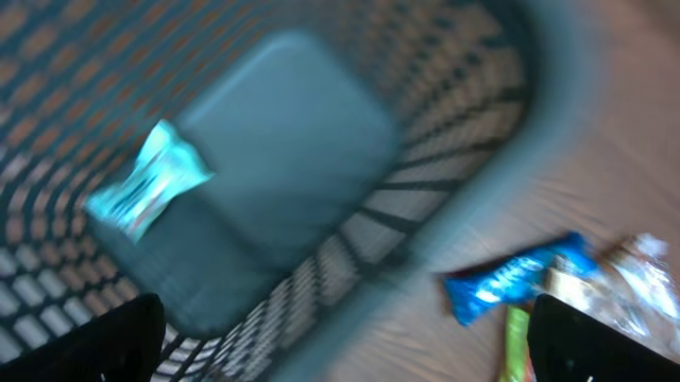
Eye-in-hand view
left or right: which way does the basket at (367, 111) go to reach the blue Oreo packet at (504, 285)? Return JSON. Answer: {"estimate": "right"}
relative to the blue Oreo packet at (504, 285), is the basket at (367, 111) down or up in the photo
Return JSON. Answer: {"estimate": "up"}
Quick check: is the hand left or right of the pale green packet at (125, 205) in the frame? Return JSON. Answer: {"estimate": "right"}
